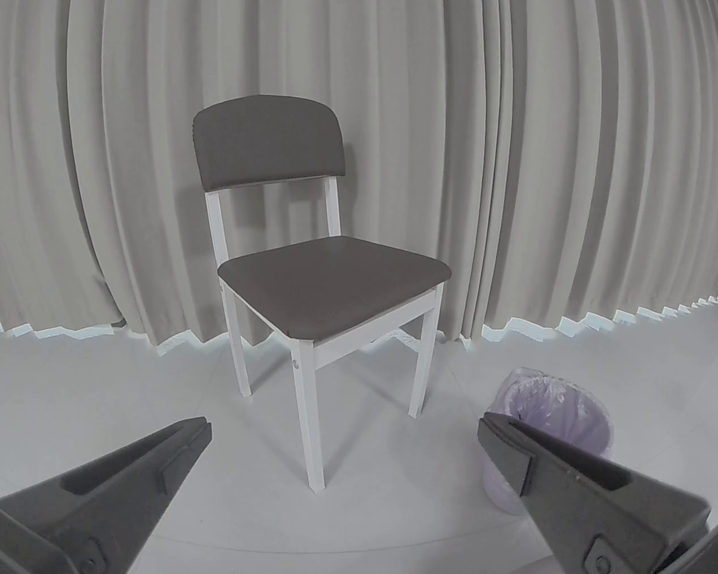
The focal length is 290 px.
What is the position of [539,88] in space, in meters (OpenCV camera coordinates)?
(0.618, -0.654, 0.771)

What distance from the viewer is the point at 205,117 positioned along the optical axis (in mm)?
502

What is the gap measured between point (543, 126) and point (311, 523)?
130.4cm

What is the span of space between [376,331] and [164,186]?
0.815 m

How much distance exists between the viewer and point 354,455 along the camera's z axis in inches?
25.82

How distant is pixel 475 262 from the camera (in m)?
0.961

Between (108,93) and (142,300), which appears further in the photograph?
(142,300)

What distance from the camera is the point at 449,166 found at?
90.3 cm

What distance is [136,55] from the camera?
608 mm

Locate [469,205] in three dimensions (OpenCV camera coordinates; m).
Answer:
(0.352, -0.256, 0.879)

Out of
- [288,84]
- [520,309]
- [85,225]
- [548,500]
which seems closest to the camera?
[548,500]

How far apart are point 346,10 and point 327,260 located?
763 millimetres

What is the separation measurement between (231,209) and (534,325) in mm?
1316

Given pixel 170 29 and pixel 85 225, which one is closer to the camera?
pixel 170 29

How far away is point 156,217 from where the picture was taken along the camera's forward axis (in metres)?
0.852

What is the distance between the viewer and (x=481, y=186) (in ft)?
2.833

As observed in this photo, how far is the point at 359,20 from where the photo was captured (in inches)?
25.43

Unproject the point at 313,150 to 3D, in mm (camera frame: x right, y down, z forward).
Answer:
(-112, -347, 691)

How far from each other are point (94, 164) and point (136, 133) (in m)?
0.200

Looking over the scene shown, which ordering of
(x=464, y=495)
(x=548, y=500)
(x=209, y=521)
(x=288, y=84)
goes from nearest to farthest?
(x=548, y=500), (x=209, y=521), (x=464, y=495), (x=288, y=84)

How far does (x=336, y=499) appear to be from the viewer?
548 mm

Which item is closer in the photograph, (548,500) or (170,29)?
(548,500)

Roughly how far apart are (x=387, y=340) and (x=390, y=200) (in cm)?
52.8
